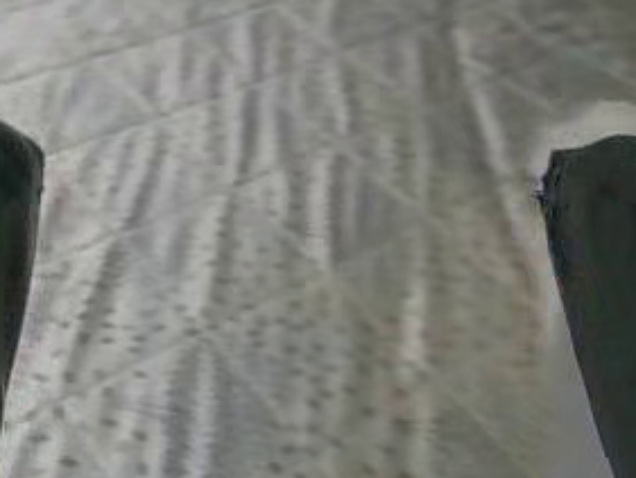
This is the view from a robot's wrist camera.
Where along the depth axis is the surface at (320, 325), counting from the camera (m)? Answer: 0.587 m
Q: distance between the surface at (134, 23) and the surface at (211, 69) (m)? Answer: 0.094 m
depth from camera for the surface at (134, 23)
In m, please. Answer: 0.792 m
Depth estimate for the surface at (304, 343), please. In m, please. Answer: 0.577 m
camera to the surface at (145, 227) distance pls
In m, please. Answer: 0.624 m
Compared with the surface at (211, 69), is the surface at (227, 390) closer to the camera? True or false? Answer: true
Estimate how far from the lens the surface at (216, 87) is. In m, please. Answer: 0.741 m
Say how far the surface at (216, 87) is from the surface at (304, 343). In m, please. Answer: 0.258 m
